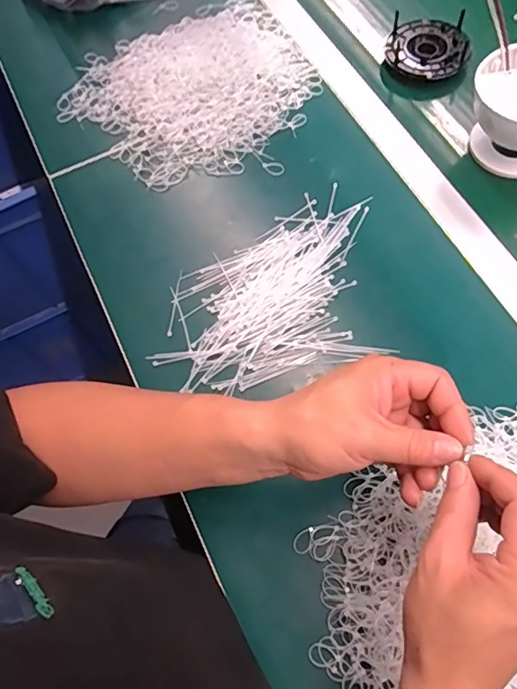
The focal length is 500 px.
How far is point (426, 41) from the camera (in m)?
0.589
